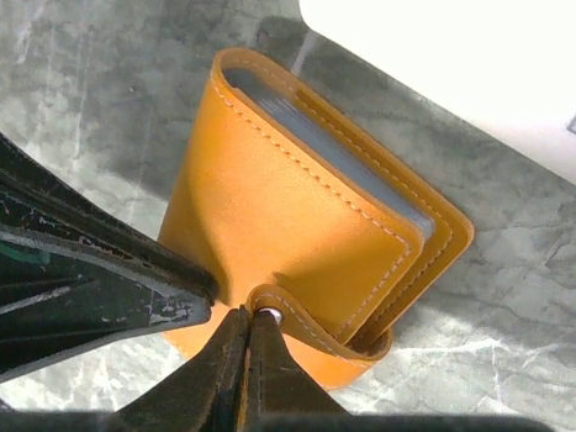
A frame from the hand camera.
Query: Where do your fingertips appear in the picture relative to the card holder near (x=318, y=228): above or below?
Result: Below
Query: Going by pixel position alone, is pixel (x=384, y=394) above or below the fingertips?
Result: Below
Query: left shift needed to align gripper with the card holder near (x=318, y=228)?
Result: No
